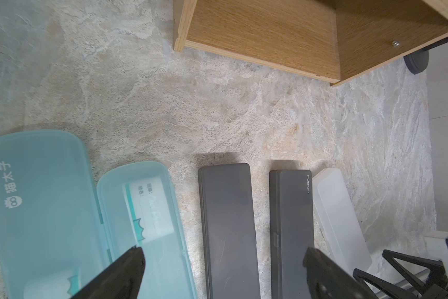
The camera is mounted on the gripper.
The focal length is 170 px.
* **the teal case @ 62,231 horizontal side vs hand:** Left.
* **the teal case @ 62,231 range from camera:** 6 inches.
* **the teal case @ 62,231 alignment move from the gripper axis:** 6 inches left and 2 inches down.
